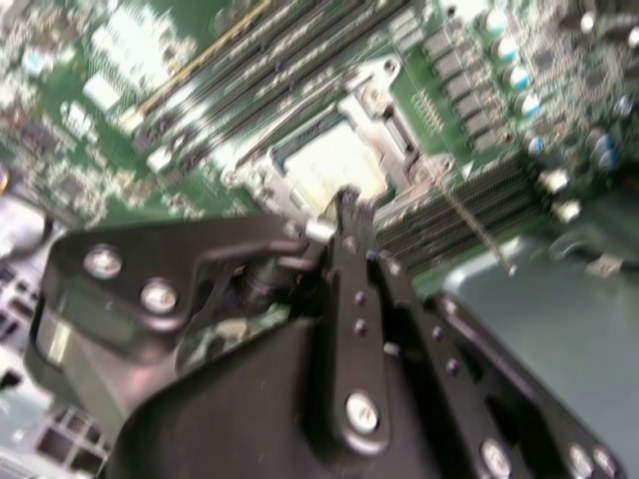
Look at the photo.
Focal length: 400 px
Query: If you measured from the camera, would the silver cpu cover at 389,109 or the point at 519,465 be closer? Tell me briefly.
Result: It's the point at 519,465.
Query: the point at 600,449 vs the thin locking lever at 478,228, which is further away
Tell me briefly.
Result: The thin locking lever at 478,228 is the farther one.
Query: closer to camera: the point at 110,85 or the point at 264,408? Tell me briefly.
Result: Should be the point at 264,408.
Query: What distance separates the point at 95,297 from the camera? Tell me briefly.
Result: 6.6 centimetres from the camera.
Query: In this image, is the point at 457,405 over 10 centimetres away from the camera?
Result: No
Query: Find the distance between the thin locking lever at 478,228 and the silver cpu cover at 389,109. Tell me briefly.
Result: Around 8.6 centimetres, point to point.
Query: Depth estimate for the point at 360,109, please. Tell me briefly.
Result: Maybe 17.9 centimetres.
